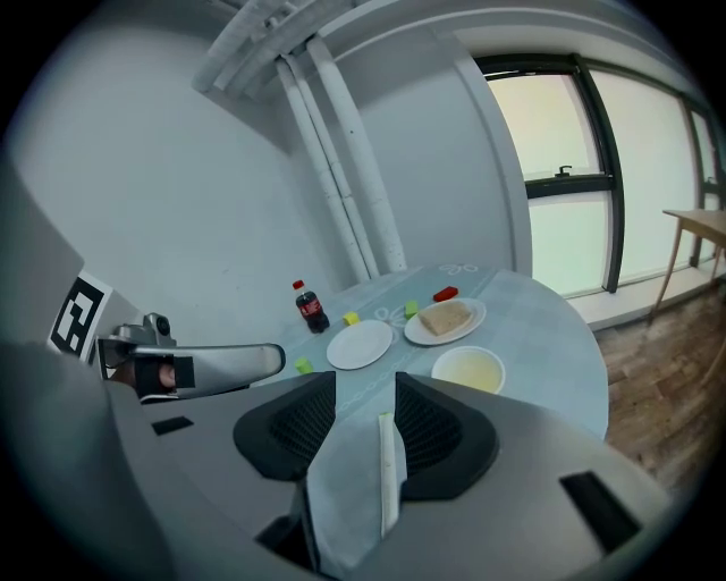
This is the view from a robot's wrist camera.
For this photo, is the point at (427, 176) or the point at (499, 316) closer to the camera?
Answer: the point at (499, 316)
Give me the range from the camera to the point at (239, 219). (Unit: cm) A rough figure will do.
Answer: around 60 cm
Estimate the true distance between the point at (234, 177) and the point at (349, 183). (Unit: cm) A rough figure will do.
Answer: around 52 cm
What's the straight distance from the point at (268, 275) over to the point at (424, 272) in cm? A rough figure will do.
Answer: around 65 cm
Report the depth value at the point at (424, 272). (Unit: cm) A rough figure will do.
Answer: around 61 cm
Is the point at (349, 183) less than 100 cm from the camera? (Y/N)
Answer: Y
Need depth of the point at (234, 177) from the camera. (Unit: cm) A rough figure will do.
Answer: around 57 cm
